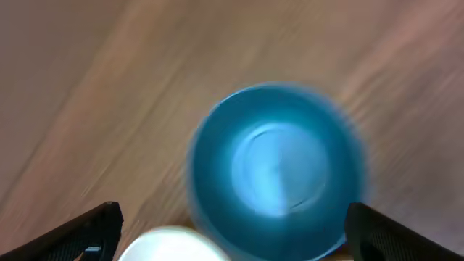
How far forward is the blue bowl @ (275, 170), measured from the fingertips along where the gripper points? About 6.1 inches
Is the blue bowl @ (275, 170) further left than the gripper is? No
